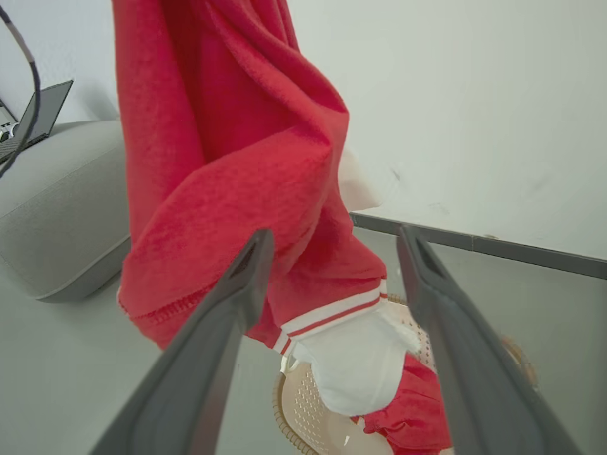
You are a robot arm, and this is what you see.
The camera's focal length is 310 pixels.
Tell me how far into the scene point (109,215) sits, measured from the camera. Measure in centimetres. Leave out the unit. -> 75.4
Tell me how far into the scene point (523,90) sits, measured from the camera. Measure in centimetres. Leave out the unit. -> 41.1
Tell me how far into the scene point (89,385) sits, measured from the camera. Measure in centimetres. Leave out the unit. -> 57.9
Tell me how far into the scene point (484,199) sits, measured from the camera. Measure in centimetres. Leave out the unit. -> 54.8
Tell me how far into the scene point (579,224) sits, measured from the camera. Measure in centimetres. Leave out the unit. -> 46.7
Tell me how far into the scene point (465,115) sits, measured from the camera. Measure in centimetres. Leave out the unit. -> 48.4
